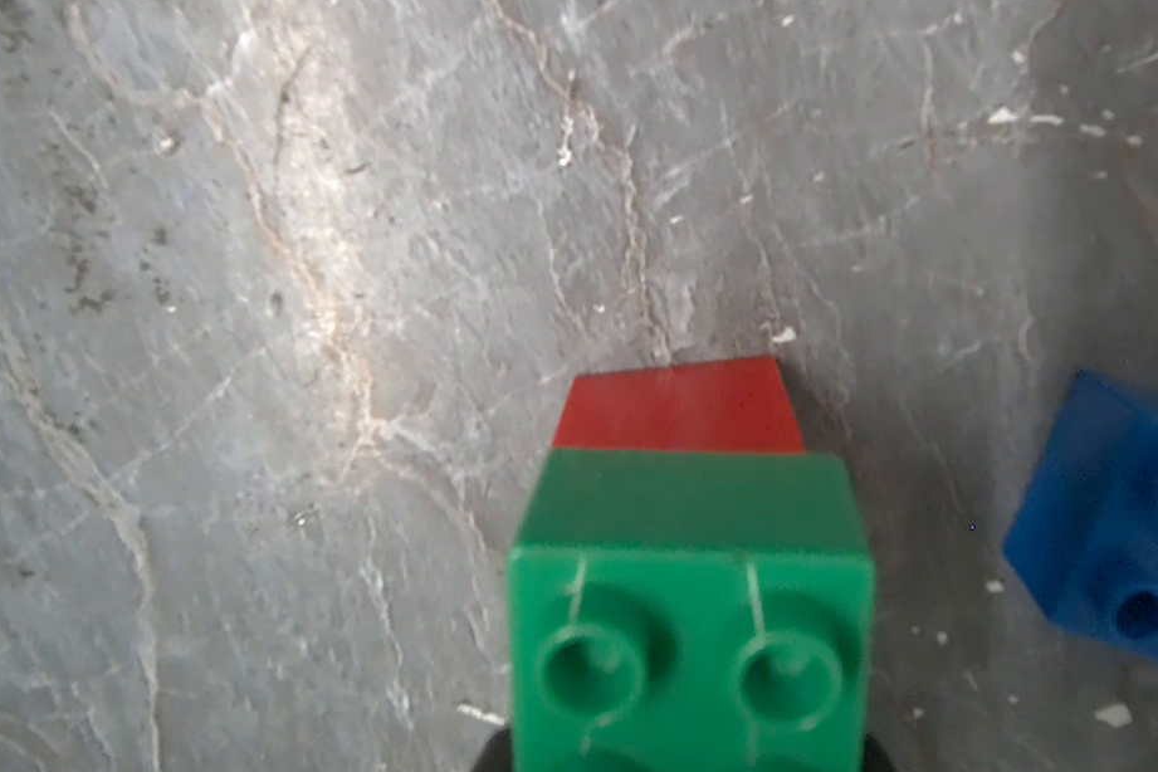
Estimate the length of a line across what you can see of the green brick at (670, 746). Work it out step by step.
True span ~ 2.8 cm
Endpoints: (516, 742), (861, 752)
Span in the image = sqrt((861 - 516)**2 + (752 - 742)**2) = 345 px
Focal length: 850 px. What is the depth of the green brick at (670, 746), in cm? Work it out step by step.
Distance = focal length * true span / span in the image = 850 * 2.8 / 345 = 6.9 cm
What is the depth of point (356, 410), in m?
0.134
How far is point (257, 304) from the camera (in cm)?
13.0
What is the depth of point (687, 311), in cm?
13.0
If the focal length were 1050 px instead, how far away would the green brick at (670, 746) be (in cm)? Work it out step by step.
Distance = focal length * true span / span in the image = 1050 * 2.8 / 345 = 8.5 cm
